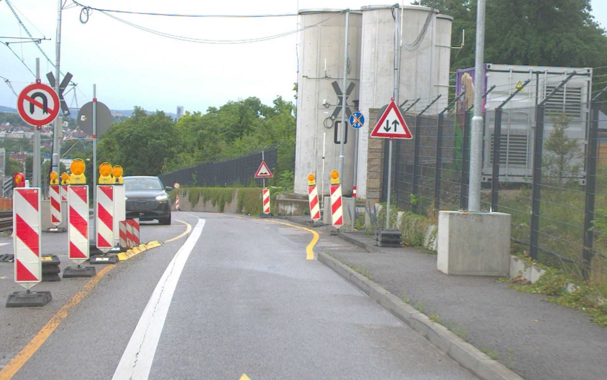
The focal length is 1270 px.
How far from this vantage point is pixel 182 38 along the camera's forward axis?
1475 inches

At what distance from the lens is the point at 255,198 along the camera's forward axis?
77510 millimetres

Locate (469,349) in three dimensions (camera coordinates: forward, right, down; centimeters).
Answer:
(1024, 134, 127)

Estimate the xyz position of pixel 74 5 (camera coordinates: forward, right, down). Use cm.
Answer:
(3592, -647, -516)

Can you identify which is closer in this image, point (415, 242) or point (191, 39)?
point (415, 242)

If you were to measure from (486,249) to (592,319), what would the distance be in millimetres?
4492

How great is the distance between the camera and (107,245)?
821 inches

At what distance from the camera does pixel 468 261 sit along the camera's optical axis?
17.2m

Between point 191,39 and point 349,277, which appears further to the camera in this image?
point 191,39

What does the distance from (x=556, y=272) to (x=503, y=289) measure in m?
0.70

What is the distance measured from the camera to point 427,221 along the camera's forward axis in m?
25.5

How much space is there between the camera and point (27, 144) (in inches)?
679

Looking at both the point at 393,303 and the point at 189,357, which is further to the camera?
the point at 393,303

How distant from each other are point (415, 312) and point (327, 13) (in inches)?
1708

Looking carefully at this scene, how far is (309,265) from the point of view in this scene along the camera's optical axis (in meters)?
21.5

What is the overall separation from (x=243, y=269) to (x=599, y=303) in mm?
8069

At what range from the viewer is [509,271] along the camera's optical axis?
1724 centimetres

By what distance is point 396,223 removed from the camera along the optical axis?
29204 mm

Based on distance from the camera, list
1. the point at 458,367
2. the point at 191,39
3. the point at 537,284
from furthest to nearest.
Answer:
the point at 191,39 → the point at 537,284 → the point at 458,367

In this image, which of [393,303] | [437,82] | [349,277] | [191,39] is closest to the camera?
[393,303]

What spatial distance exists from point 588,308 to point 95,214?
756 centimetres

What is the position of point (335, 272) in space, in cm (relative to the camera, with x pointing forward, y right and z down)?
(2007, 50, 129)

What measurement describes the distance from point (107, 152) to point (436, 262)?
595cm
